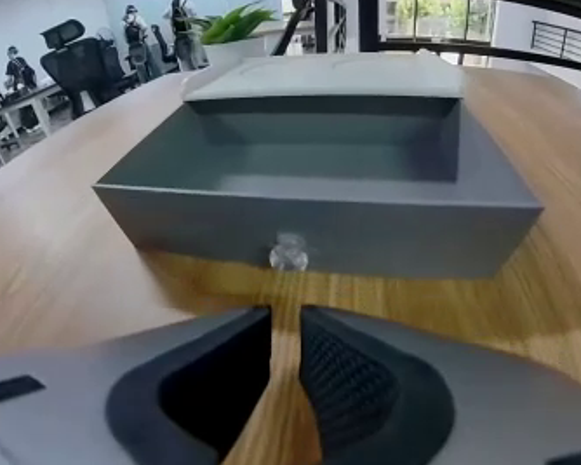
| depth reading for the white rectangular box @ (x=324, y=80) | 20.1 cm |
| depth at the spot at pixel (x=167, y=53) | 412.2 cm |
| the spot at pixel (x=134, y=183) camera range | 15.7 cm |
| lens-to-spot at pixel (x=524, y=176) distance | 20.4 cm |
